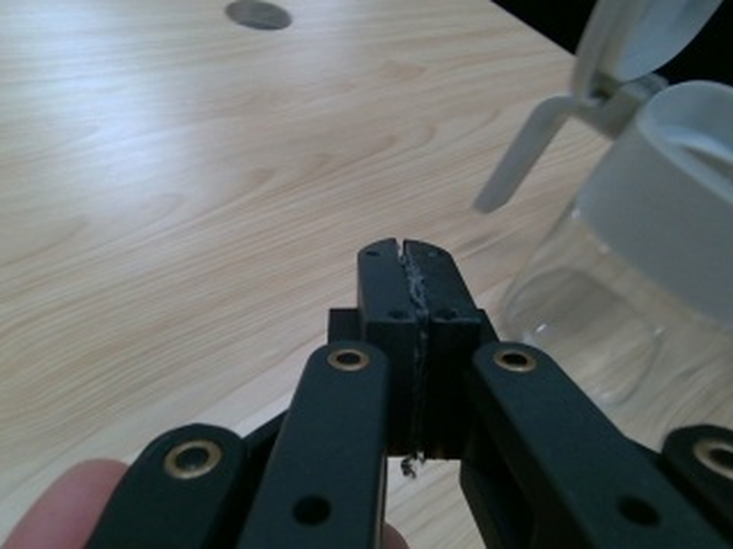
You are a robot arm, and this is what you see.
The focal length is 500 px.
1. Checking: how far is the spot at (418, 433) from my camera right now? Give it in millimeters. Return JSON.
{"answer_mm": 86}
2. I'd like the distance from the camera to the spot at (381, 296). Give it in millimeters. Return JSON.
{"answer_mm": 90}
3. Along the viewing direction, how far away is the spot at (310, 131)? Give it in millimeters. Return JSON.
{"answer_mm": 289}
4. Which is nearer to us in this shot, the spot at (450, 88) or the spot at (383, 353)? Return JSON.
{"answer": "spot at (383, 353)"}
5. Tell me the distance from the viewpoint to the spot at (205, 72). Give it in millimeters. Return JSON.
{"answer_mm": 304}
